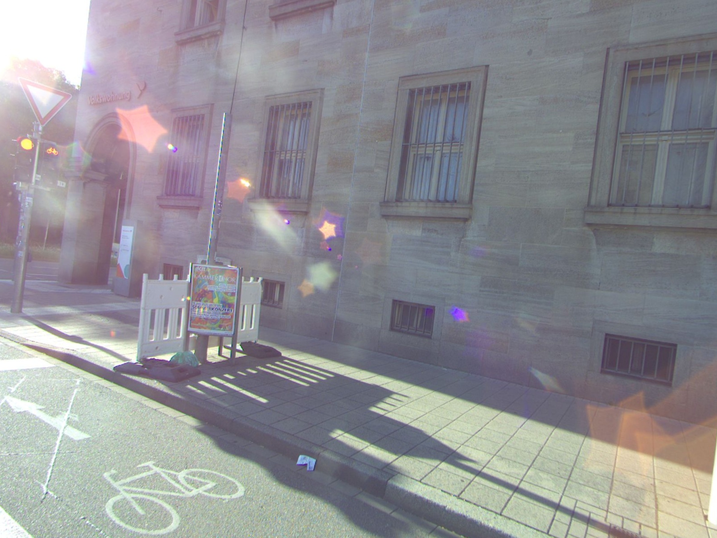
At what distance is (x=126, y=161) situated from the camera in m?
15.1

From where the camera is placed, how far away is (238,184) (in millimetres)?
10120

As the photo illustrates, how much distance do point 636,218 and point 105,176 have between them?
14.6 metres

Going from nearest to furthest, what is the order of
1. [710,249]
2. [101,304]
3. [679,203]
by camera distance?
1. [710,249]
2. [679,203]
3. [101,304]

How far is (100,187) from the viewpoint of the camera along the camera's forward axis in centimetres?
1436

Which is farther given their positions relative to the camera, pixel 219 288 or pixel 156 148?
pixel 156 148

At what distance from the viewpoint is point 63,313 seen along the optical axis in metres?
9.03

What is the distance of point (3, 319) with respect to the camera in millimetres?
8064

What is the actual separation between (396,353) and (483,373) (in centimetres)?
154

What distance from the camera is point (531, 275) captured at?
21.3 ft

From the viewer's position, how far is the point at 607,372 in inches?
236

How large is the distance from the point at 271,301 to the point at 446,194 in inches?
175

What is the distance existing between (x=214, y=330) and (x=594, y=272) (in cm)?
522

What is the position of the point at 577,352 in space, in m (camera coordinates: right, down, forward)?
(3.07, 1.12, 6.07)

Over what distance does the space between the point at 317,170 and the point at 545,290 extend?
192 inches

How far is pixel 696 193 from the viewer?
5701 millimetres

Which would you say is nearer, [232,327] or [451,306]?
[232,327]

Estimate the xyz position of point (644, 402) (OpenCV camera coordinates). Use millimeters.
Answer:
(3730, 1671, 5601)

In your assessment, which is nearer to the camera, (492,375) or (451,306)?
(492,375)

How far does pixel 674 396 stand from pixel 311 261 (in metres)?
6.20

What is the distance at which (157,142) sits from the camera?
11975 mm

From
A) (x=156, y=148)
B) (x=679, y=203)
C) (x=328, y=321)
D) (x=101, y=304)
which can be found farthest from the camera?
(x=156, y=148)

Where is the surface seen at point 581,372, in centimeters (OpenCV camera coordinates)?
(312, 139, 603)
